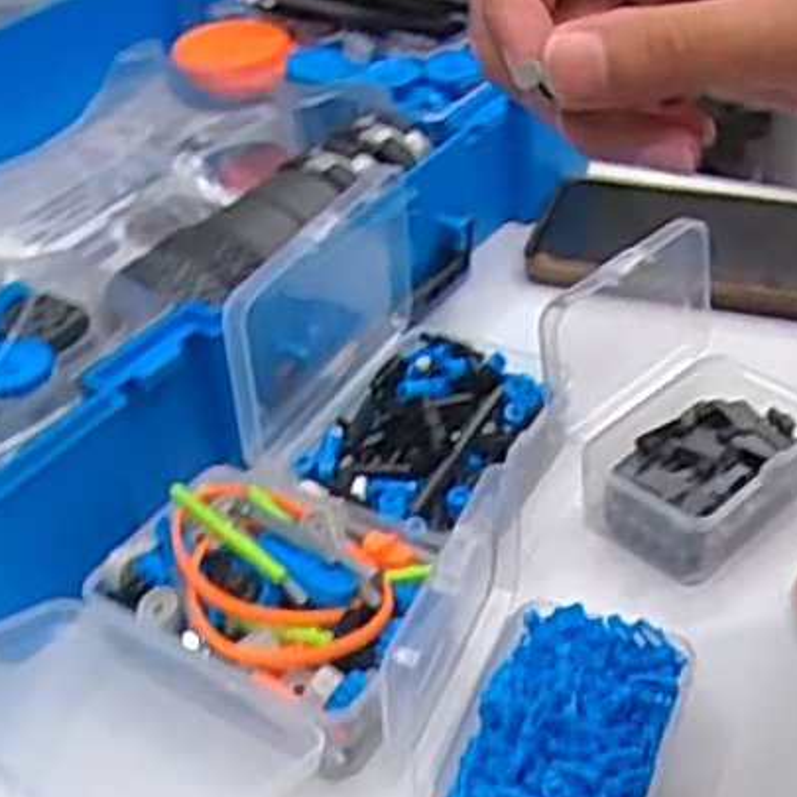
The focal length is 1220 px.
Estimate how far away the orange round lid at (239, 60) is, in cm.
56.7
